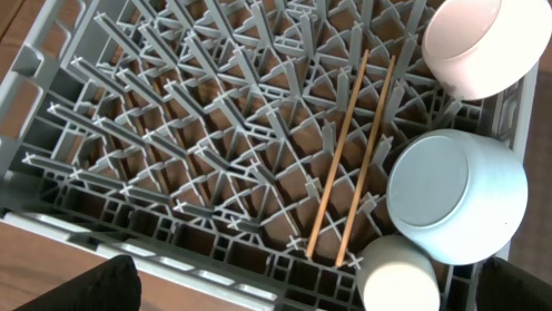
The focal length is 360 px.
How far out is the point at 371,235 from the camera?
0.37m

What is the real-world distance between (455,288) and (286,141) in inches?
8.79

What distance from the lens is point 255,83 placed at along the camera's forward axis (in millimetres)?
419

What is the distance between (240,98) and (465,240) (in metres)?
0.29

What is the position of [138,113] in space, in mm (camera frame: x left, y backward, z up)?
(164, -446, 51)

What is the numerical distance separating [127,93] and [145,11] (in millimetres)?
103

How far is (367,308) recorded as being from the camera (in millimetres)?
280

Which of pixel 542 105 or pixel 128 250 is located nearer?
pixel 128 250

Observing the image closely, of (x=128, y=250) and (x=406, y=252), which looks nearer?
(x=406, y=252)

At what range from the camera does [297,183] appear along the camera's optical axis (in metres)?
0.40

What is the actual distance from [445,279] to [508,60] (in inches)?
8.09

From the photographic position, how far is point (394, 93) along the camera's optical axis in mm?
368

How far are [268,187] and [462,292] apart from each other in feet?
0.71

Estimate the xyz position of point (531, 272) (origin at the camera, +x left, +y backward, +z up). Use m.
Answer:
(-0.259, -0.346, -0.119)

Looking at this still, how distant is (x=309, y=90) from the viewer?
1.374 feet

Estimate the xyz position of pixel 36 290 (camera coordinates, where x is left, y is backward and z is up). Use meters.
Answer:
(0.270, -0.429, -0.152)

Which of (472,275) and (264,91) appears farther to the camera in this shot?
(264,91)

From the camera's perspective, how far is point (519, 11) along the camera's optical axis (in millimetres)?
288

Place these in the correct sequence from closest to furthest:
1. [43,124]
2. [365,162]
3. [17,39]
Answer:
[365,162], [43,124], [17,39]

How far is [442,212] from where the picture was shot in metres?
0.27

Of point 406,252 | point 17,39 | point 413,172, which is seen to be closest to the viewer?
point 406,252

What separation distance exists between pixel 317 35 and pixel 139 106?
0.23 metres

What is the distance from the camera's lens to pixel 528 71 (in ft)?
0.98
